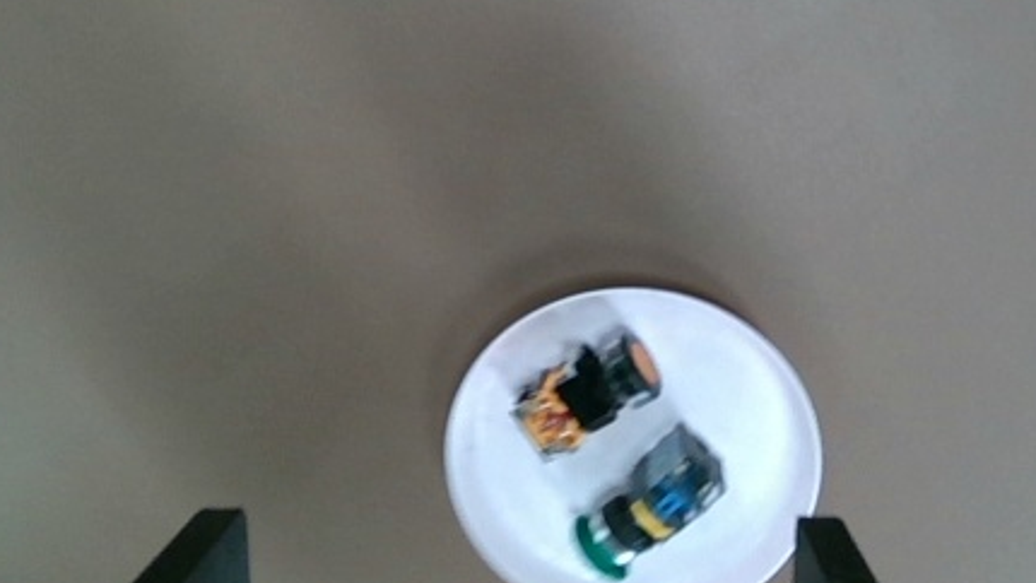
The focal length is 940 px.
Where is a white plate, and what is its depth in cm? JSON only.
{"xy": [733, 389], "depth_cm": 46.3}
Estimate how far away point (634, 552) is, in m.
0.459
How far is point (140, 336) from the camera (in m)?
0.487
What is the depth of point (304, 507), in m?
0.503
